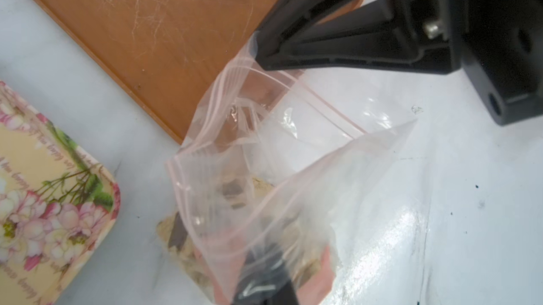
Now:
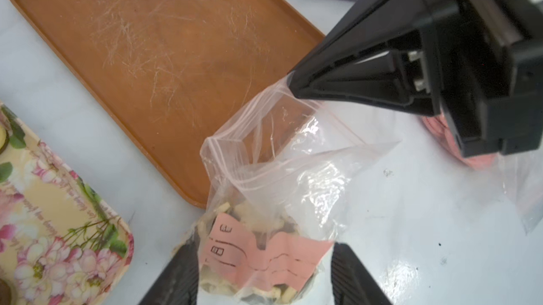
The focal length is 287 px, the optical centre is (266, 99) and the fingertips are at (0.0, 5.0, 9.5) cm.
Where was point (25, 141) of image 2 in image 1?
out of view
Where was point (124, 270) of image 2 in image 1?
[110, 225]
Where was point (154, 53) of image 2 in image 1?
out of view
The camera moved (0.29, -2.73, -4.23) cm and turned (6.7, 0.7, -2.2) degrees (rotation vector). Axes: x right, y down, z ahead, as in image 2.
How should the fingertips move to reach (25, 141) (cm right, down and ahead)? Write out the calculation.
In image 1: out of view, so can't triangulate
Estimated depth ≈ 22.9 cm
Right of the camera ≈ -19.3 cm
Down from the camera ≈ 3.2 cm
Offset = (right, down, depth) - fingertips = (-19.3, 3.2, 22.9) - (0.0, 5.0, 9.5) = (-19.3, -1.8, 13.4) cm
Would the fingertips close on that exact spot? no
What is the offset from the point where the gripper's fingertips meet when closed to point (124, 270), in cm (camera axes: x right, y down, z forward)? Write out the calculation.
In image 1: (110, 225)
Lens distortion: small
With the camera's turn undone = (110, 225) rotated by (-6.7, -0.7, 2.2) degrees = (90, 262)
Disparity in x = 90 - 124 = -34 px
Pixels from centre = 90 - 266 = -176 px
Depth = (focal length × move right - pixels from centre × move ahead) / disparity = (287 × 0.29 - (-176) × (-4.23)) / (-34) = (83.23 - 744.48) / (-34) = -661.25 / (-34) = 19.4 cm
Right of the camera ≈ -9.6 cm
Down from the camera ≈ 10.9 cm
Offset = (right, down, depth) - fingertips = (-9.6, 10.9, 19.4) - (0.0, 5.0, 9.5) = (-9.6, 5.9, 9.9) cm
Would the fingertips close on that exact spot? no
